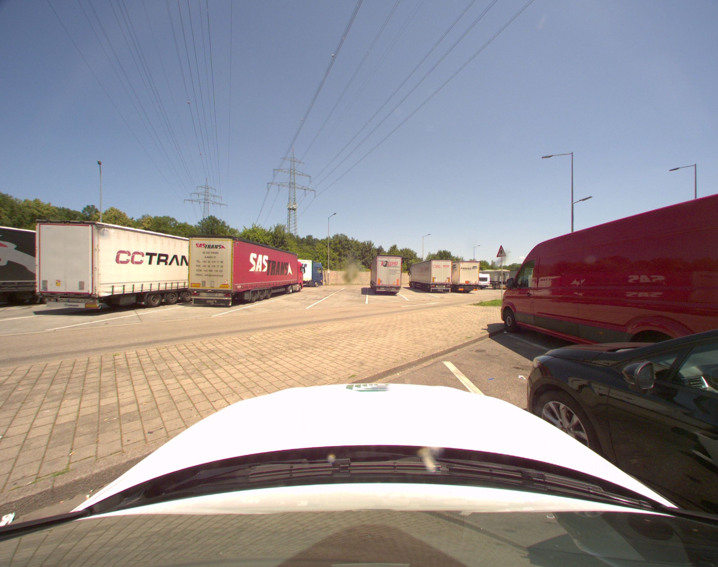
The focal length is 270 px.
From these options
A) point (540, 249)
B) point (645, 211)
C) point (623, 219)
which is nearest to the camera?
point (645, 211)

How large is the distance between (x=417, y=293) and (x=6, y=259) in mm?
30516

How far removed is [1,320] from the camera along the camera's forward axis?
1044 cm

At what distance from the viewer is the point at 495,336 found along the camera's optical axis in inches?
292

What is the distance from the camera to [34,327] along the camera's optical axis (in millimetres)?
9420

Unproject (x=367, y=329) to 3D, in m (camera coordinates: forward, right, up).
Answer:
(7.88, 0.10, -1.36)

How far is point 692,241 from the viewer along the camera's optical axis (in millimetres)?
3292

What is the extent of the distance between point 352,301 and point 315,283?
2189cm

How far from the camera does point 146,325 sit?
9765mm

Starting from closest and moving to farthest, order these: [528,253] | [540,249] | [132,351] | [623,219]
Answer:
[623,219] < [132,351] < [540,249] < [528,253]

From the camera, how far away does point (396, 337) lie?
6.80 m

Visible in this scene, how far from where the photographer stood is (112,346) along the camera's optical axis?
628 cm

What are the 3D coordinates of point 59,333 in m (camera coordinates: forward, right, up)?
(8.31, -9.43, -1.57)

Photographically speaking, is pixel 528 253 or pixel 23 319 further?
pixel 23 319

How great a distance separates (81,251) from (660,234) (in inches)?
700

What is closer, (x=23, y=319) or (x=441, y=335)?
(x=441, y=335)

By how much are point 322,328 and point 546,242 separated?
6204 millimetres

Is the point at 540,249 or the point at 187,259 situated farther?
the point at 187,259

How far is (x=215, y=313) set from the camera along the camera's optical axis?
13.1m

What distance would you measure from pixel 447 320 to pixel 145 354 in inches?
335

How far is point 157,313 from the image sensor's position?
1283cm

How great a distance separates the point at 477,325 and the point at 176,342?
854 cm

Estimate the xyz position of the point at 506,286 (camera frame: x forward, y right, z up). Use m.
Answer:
(7.73, 4.10, -0.13)
